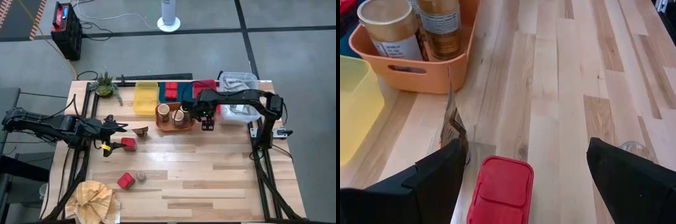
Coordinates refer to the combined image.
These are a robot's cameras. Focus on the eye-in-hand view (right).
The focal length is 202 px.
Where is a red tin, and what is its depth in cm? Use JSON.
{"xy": [501, 190], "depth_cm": 16.9}
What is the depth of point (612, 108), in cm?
33.8
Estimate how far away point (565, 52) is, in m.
0.403
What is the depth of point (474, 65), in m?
0.358
